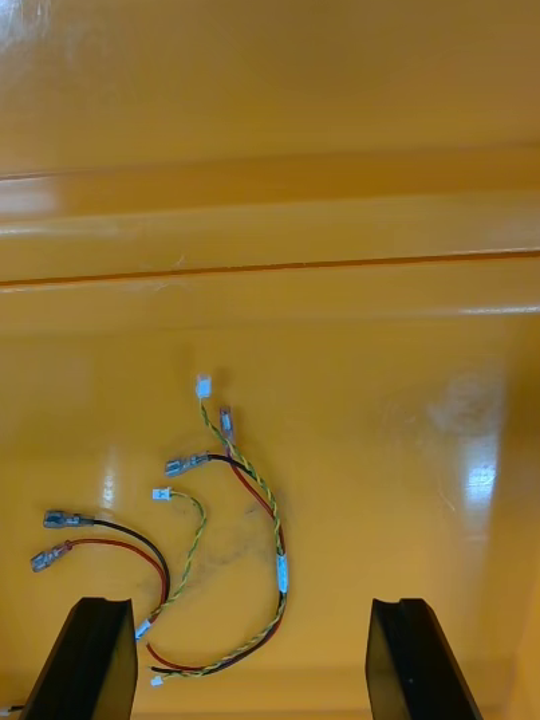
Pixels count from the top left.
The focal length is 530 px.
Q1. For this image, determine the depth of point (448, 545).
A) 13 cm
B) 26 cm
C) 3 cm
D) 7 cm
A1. B

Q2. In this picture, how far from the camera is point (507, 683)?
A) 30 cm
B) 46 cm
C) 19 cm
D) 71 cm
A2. A

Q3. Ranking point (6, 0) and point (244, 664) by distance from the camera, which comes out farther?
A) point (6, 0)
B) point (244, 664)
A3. B

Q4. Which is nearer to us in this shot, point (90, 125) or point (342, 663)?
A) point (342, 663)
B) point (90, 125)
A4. B

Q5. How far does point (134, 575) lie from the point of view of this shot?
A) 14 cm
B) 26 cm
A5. B

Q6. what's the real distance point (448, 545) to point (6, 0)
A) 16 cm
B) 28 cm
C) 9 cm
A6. B

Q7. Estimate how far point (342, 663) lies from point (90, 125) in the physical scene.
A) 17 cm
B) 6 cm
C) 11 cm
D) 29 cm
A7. D

